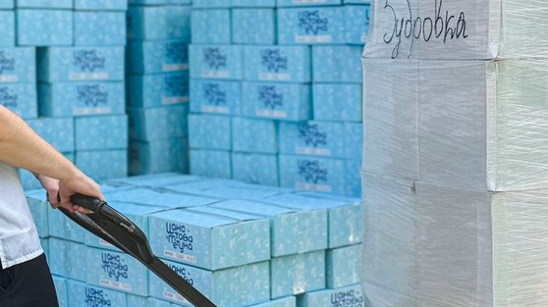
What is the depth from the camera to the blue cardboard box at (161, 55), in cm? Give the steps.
Edges: (126, 57), (189, 57)
Actual size parallel to the image plane ≈ 33.8 cm
Size in the image = 189 - 126 = 63 px
Focal length ≈ 1220 px
Distance = focal length · actual size / size in the image = 1220 · 33.8 / 63 = 654.5 cm
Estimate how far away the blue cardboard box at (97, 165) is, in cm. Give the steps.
Edges: (74, 163), (127, 160)
Actual size parallel to the image plane ≈ 27.4 cm
Size in the image = √((127 - 74)² + (163 - 160)²) = 53 px
Distance = focal length · actual size / size in the image = 1220 · 27.4 / 53 = 630.7 cm
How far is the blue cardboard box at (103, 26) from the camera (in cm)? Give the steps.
Edges: (73, 28), (126, 28)
Actual size parallel to the image plane ≈ 27.2 cm
Size in the image = 126 - 73 = 53 px
Distance = focal length · actual size / size in the image = 1220 · 27.2 / 53 = 626.1 cm
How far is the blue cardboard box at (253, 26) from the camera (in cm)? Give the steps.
Edges: (230, 26), (276, 26)
Actual size parallel to the image plane ≈ 22.2 cm
Size in the image = 276 - 230 = 46 px
Distance = focal length · actual size / size in the image = 1220 · 22.2 / 46 = 588.8 cm
